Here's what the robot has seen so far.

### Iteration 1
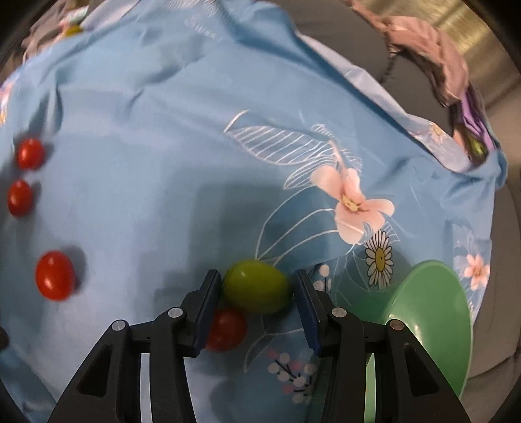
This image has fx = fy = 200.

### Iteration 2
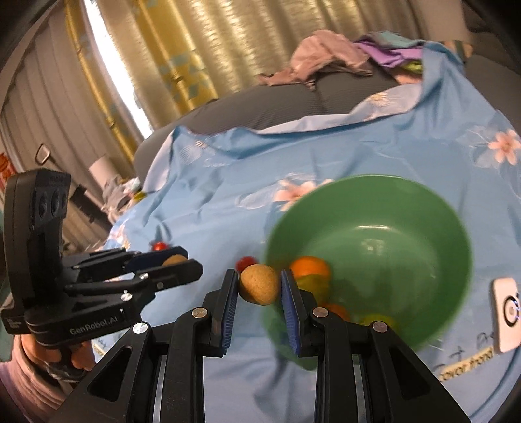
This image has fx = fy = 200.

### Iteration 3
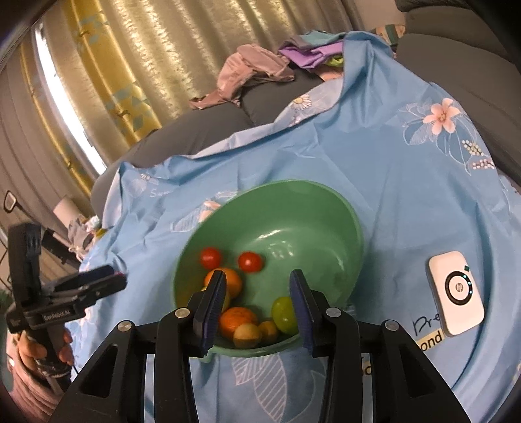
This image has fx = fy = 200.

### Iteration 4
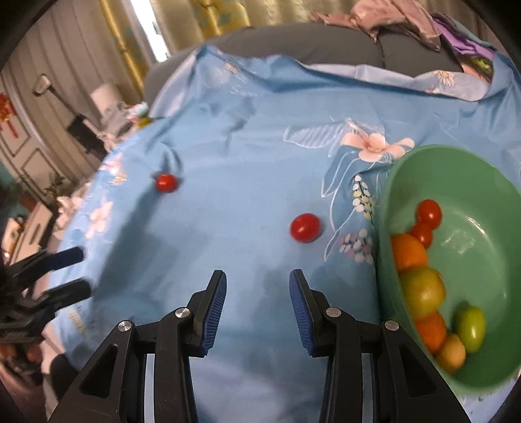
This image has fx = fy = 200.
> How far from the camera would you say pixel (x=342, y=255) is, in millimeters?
151 millimeters.
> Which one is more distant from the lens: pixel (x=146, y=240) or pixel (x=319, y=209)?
Pixel (x=146, y=240).
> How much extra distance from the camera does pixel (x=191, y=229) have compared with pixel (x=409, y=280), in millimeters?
136 millimeters.
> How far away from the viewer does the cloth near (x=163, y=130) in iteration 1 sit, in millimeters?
132 millimeters.
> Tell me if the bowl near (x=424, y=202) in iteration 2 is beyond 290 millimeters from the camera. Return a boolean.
False
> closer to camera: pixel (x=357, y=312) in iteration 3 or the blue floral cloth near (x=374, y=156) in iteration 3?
Pixel (x=357, y=312) in iteration 3.
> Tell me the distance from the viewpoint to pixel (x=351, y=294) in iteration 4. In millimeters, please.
124 millimeters.
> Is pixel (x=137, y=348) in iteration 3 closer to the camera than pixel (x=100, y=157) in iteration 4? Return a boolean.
True
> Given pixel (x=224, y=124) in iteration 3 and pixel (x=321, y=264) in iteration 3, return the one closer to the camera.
Pixel (x=321, y=264) in iteration 3.
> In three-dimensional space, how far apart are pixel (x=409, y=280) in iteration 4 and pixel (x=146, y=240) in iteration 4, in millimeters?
280 millimeters.
